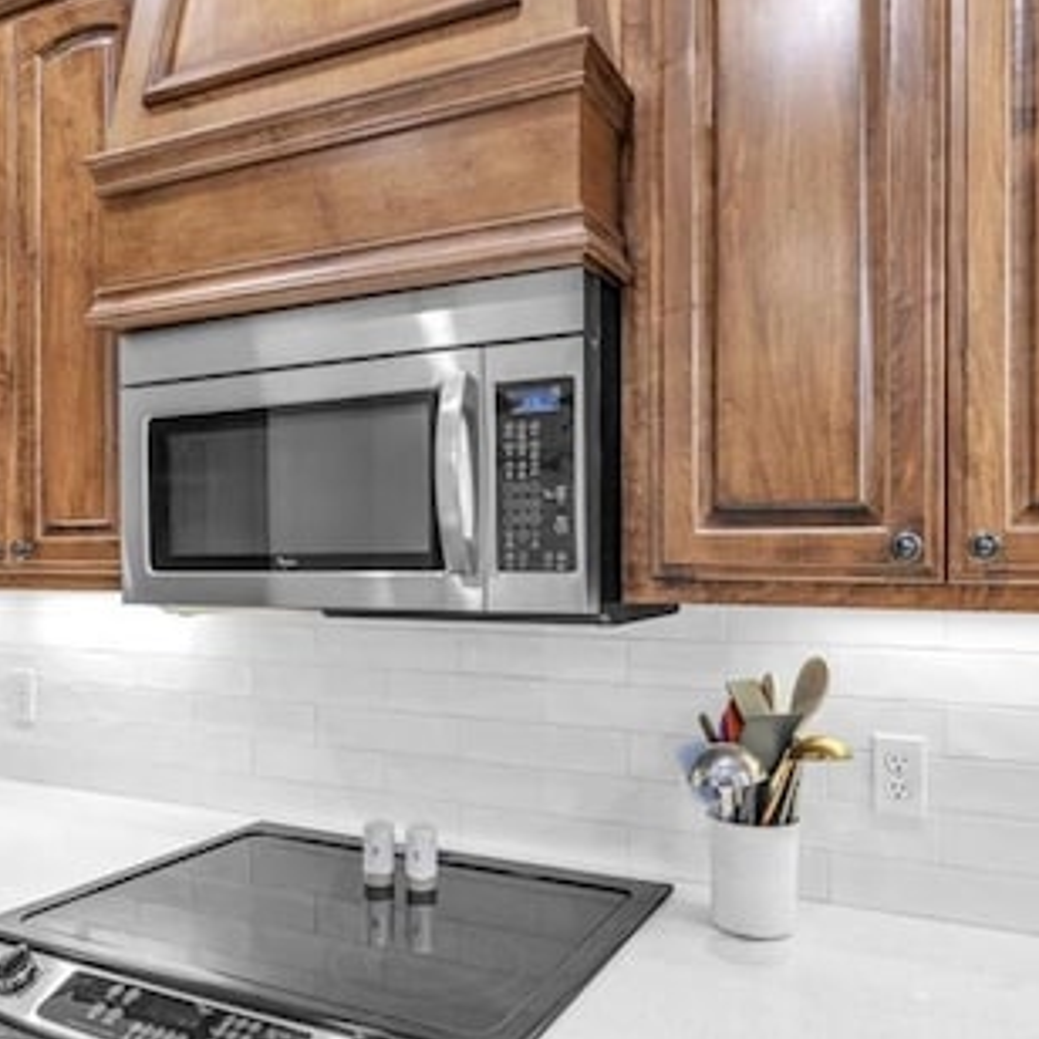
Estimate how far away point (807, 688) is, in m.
1.516
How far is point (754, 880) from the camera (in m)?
1.494
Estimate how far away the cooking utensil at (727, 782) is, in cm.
148.1
